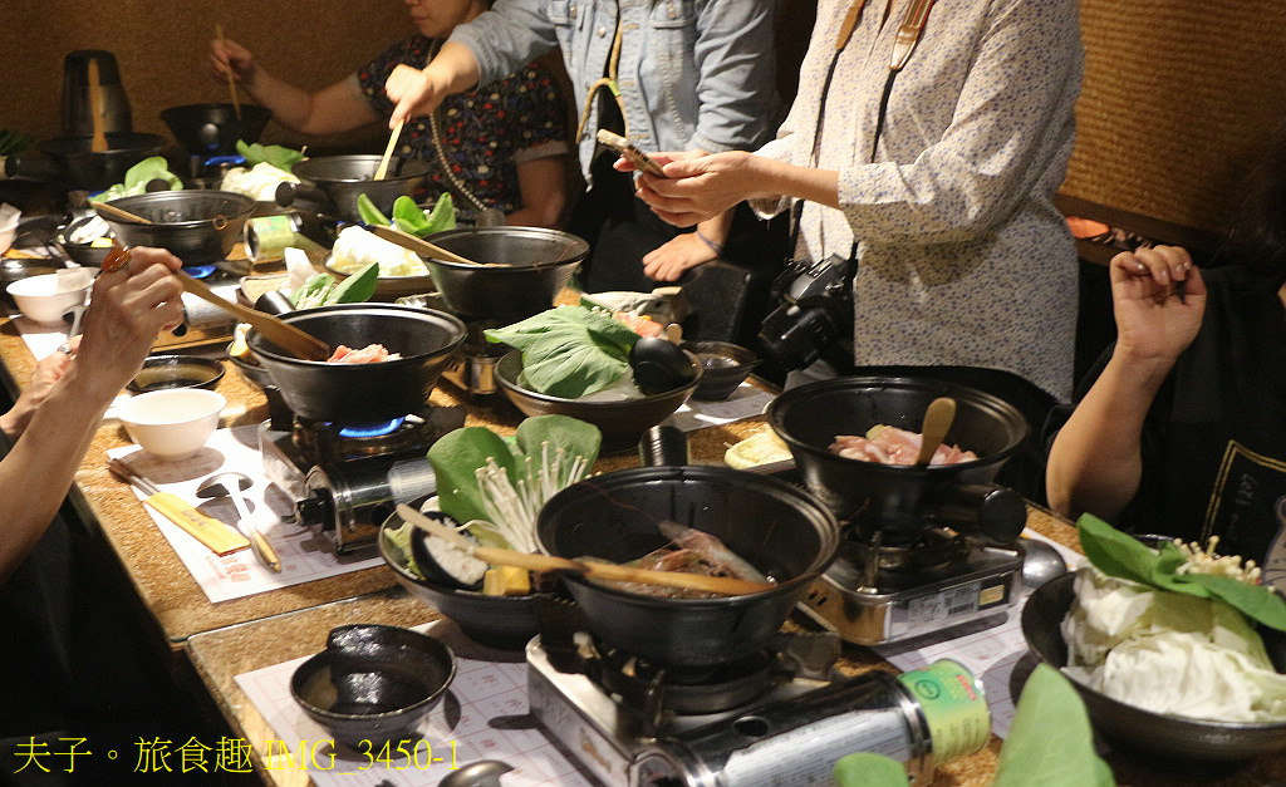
Which is nearer in depth, the cast iron pot at pixel x=706, y=508 or the black camera?

the cast iron pot

Please work out how wide the green leafy vegetable at pixel x=510, y=475 is.

Maybe 0.3 feet.

I'm wondering whether the black camera is less wide than 0.2 feet.

no

the small dipping bowl at pixel x=373, y=683 broader than 0.48 feet

no

Between the small dipping bowl at pixel x=373, y=683 and the menu card at pixel x=261, y=506, what's closest to the camera?

Should be the small dipping bowl.

What's the camera's distance to the green leafy vegetable at pixel x=510, y=475?

It's roughly 4.2 feet from the lens.

